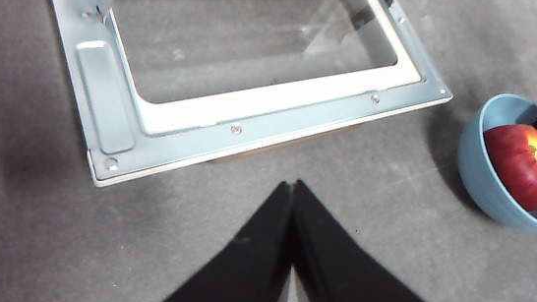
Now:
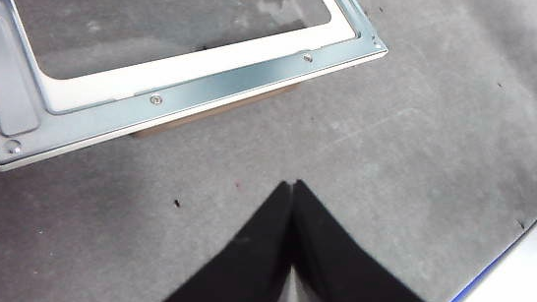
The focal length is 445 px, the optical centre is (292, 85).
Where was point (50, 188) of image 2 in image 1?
[132, 205]
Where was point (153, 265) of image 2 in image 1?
hidden
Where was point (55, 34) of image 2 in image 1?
[145, 60]
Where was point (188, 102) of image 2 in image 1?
[264, 134]
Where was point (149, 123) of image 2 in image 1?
[228, 151]
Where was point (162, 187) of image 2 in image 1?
[231, 213]
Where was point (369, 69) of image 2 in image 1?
[431, 114]
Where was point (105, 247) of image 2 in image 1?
[178, 267]
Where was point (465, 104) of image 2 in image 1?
hidden
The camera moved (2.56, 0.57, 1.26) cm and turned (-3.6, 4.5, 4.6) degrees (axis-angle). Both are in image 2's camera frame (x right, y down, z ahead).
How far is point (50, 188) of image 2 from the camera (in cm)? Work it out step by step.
Same point in image 1: (132, 205)
Lens distortion: small
Without the rotation = (132, 205) rotated by (3.6, -4.5, -4.6) degrees = (104, 193)
Parallax in x = 104 - 50 = 54 px
Pixels from centre = 104 - 292 = -188 px
Depth = (focal length * move right - pixels from centre * move ahead) / parallax = (445 * 2.56 - (-188) * 1.26) / 54 = (1139.2 - (-236.88)) / 54 = 1376.08 / 54 = 25.5 cm
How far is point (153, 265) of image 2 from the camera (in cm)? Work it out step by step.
Same point in image 1: hidden, so can't triangulate
Depth: about 26.3 cm
